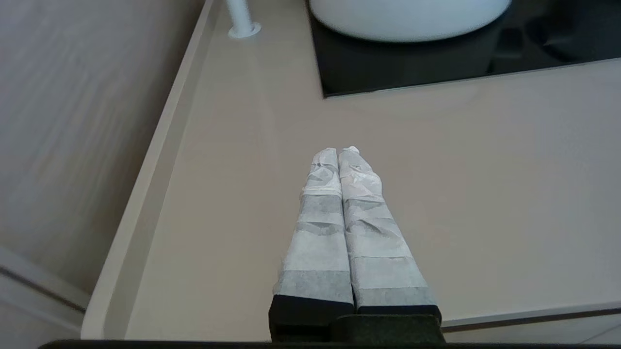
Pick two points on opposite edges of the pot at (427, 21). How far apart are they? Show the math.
True span ≈ 25.2 cm
Edges: (319, 21), (492, 21)
Span in pixels = 492 - 319 = 173 px
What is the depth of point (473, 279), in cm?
23.7
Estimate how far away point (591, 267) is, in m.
0.233
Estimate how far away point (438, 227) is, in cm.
26.8
